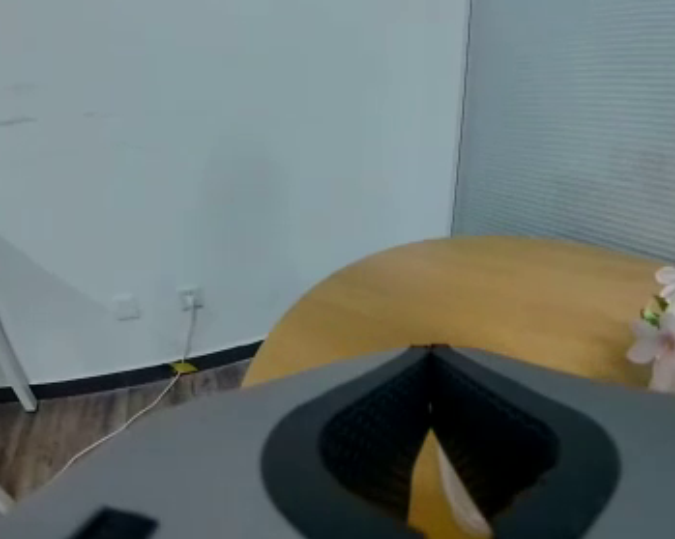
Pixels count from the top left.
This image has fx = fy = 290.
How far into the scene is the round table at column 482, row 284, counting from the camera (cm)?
about 49.5 cm
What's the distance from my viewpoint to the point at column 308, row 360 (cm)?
about 35.8 cm
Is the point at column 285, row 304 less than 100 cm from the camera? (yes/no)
no
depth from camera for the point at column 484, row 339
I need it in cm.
about 36.5 cm
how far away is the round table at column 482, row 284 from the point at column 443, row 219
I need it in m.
about 0.829 m
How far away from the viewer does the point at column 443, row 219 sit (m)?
about 1.251 m
